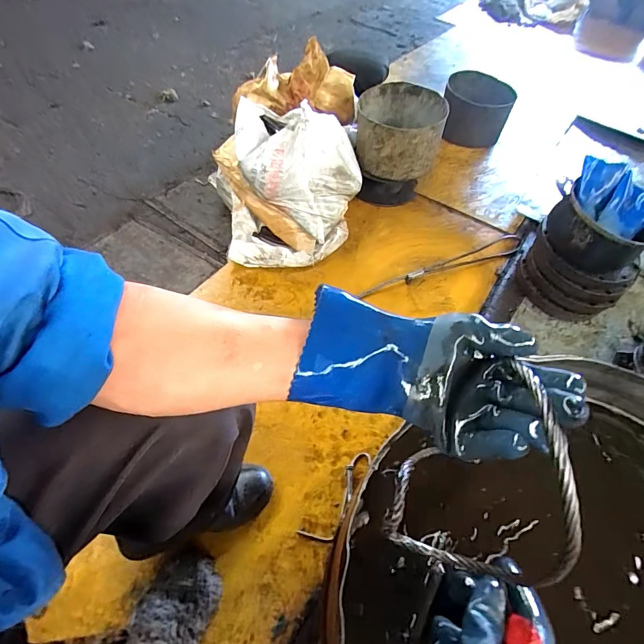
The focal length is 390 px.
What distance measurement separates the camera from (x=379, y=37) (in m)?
1.95

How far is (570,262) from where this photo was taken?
0.95 m

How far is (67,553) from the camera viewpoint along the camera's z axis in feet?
1.18

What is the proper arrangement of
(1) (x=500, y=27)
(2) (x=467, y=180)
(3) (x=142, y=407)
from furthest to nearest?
(1) (x=500, y=27)
(2) (x=467, y=180)
(3) (x=142, y=407)

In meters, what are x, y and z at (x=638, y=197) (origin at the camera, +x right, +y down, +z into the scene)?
(0.752, -0.296, 0.897)

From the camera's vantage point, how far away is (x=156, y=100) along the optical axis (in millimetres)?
1550

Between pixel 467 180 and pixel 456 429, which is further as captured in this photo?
pixel 467 180

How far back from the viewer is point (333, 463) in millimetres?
848

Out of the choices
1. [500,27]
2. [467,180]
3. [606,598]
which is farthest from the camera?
[500,27]

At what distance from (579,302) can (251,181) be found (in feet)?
3.09

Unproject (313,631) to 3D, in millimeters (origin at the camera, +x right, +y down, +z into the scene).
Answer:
(-13, 501, 656)

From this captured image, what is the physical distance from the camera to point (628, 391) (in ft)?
1.75

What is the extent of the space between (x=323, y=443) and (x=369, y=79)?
1.39 m

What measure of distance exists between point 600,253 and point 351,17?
6.247ft

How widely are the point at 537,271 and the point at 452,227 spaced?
0.34 m

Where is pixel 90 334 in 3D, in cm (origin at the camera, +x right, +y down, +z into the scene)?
(-16.0, 0.8, 27.2)

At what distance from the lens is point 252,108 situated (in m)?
1.07

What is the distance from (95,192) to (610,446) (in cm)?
148.4

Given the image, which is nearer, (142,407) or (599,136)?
(142,407)

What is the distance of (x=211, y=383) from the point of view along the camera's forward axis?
311 mm

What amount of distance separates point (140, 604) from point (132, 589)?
5.7 cm

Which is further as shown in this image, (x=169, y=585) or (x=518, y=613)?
(x=169, y=585)

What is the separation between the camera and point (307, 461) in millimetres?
851
